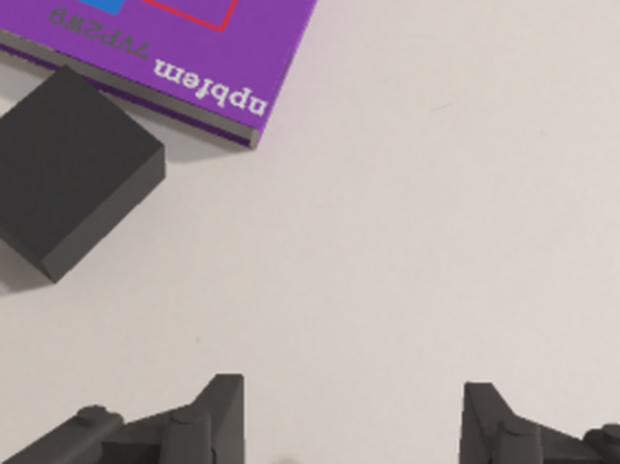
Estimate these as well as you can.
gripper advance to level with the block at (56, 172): 46 millimeters
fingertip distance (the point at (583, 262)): 111 millimeters
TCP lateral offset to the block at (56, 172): left: 72 millimeters
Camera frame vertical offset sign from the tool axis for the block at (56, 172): up
